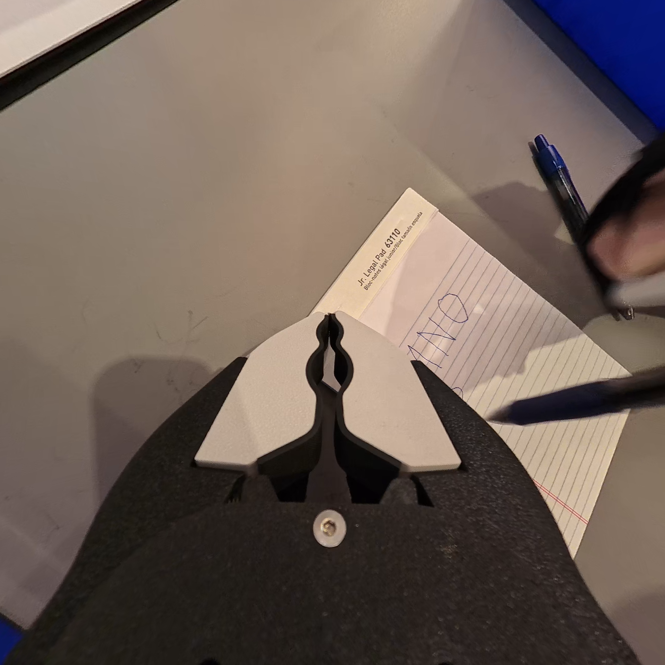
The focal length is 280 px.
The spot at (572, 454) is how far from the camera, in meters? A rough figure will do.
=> Approximately 0.17 meters.
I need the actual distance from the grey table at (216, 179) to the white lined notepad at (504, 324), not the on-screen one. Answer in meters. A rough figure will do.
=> Approximately 0.19 meters.
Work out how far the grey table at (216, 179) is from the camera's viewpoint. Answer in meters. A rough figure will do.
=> Approximately 0.15 meters.
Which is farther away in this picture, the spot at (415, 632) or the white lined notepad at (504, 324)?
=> The white lined notepad at (504, 324).
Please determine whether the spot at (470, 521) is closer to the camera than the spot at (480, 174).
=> Yes.
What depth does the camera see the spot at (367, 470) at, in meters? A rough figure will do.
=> Approximately 0.07 meters.
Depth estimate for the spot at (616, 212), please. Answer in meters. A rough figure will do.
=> Approximately 0.10 meters.
